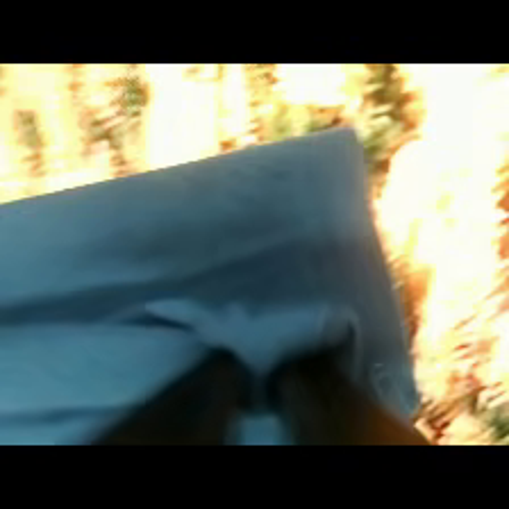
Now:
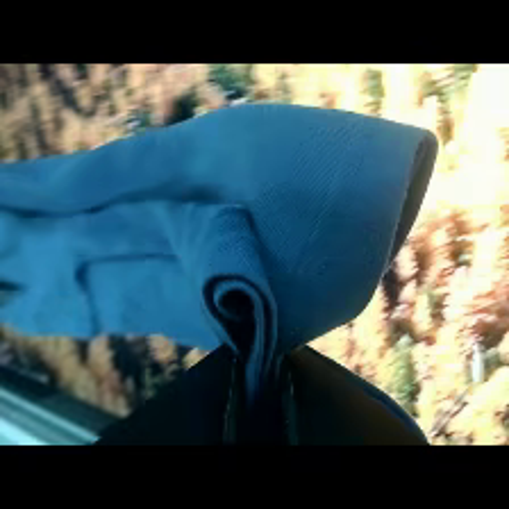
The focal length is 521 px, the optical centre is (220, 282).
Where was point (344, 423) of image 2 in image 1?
on the gripper
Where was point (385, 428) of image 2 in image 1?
on the gripper
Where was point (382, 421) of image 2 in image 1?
on the gripper
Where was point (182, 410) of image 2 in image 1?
on the gripper
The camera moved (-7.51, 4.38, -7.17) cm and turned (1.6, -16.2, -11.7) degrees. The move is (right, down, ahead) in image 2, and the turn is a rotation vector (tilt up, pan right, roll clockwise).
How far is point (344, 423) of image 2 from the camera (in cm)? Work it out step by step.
Same point in image 1: it moves with the camera, so can't triangulate
Depth ≈ 11.2 cm
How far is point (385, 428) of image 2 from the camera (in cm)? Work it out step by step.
Same point in image 1: it moves with the camera, so can't triangulate
Depth ≈ 11.0 cm
